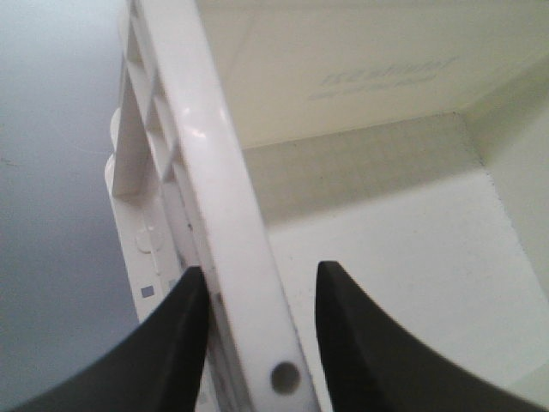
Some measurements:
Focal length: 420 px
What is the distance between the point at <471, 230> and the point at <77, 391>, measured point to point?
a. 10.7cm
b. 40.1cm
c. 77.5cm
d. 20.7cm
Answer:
b. 40.1cm
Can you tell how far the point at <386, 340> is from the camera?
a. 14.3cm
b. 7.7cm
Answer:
b. 7.7cm
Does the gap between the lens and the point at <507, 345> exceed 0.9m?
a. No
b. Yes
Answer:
a. No
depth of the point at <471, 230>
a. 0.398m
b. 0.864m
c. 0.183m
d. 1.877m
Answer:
a. 0.398m
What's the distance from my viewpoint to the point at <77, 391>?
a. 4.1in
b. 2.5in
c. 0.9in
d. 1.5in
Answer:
b. 2.5in
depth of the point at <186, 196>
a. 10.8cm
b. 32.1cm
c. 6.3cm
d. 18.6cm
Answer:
a. 10.8cm
